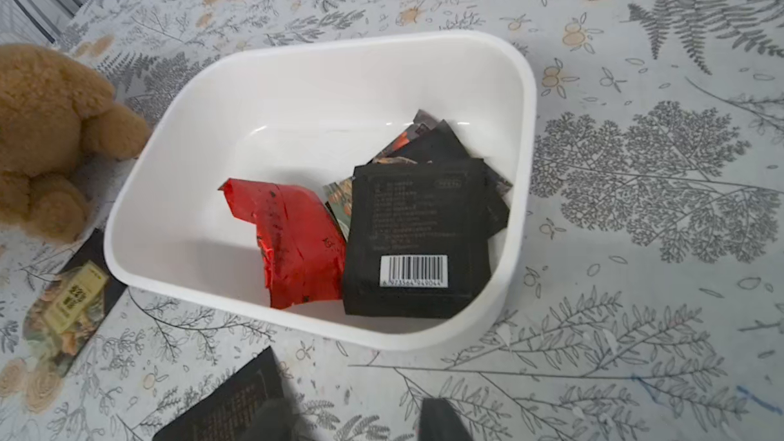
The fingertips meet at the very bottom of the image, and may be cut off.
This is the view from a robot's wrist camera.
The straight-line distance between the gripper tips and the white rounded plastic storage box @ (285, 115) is 10.5 inches.
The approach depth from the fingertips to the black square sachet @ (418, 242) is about 5.3 inches.
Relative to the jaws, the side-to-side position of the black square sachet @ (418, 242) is 1.3 inches right.
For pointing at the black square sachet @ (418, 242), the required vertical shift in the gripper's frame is down.
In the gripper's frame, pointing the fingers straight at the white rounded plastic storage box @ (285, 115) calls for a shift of 2.2 inches left and 0.9 inches down.
